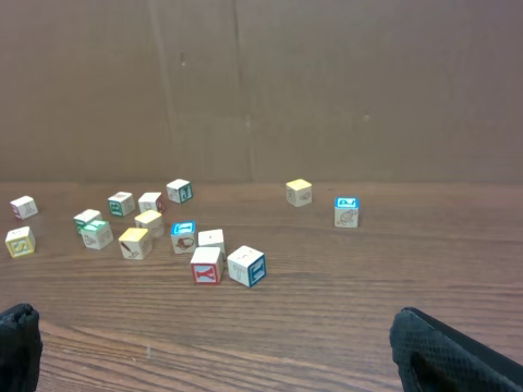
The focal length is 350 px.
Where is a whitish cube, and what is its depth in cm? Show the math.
Position in the image: (20, 237)
Endpoints: (17, 228), (23, 254)
Apparent span = √((23 - 17)² + (254 - 228)²) = 27 px
True span ≈ 3.8 cm
Depth = focal length × true span / apparent span = 350 × 3.8 / 27 = 49.3 cm
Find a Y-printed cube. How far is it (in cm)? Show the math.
Position in the image: (246, 259)
Endpoints: (228, 256), (265, 274)
Apparent span = √((265 - 228)² + (274 - 256)²) = 41 px
True span ≈ 4.7 cm
Depth = focal length × true span / apparent span = 350 × 4.7 / 41 = 40.1 cm
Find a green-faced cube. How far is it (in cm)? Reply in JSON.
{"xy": [179, 188], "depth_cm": 59.7}
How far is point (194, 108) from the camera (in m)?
0.629
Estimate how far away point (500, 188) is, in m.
0.515
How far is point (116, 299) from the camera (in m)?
0.398
